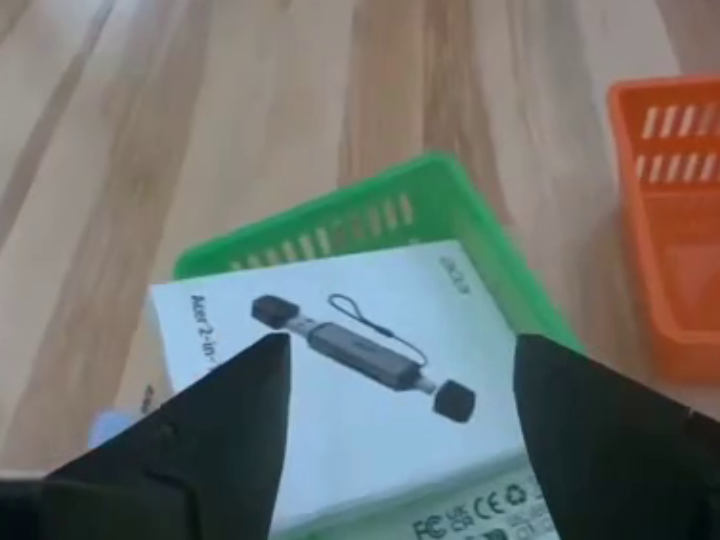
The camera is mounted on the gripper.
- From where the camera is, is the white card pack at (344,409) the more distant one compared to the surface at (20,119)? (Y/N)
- N.
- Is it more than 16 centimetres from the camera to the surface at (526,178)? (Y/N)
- Y.
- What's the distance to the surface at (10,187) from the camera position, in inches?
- 13.7 inches from the camera.
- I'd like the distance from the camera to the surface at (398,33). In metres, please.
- It's roughly 0.368 metres from the lens.
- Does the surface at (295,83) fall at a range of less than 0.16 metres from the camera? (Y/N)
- N.
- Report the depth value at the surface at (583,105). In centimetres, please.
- Around 31.5 centimetres.
